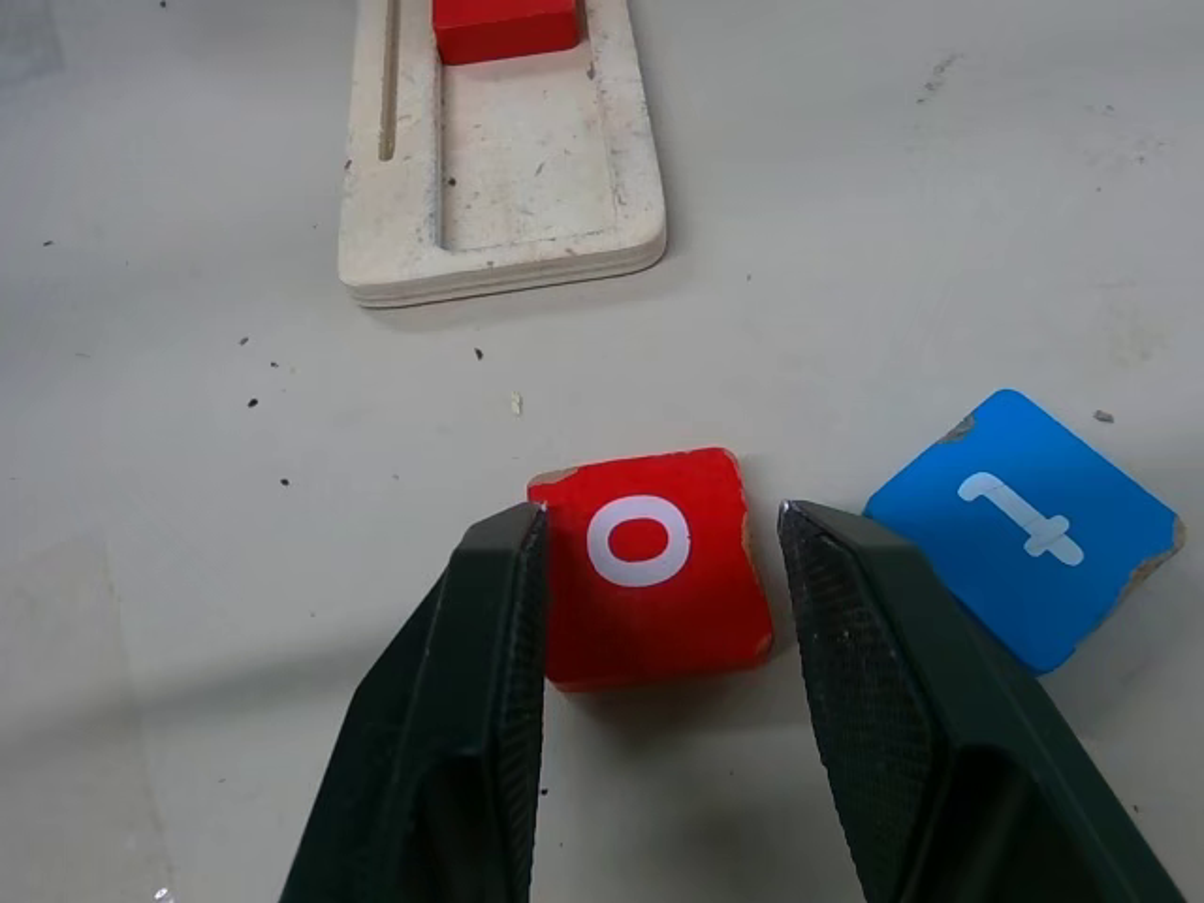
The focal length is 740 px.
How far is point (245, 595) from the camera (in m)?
0.125
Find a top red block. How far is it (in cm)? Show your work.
Pixel: (475, 29)
Opposite edges: (435, 32), (578, 32)
Span in the image = 578 - 435 = 143 px
Real span ≈ 3.3 cm
Distance = focal length · real span / span in the image = 740 · 3.3 / 143 = 17.1 cm
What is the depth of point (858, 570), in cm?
7.4
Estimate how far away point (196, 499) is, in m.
0.135
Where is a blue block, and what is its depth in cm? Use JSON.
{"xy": [1039, 535], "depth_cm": 10.6}
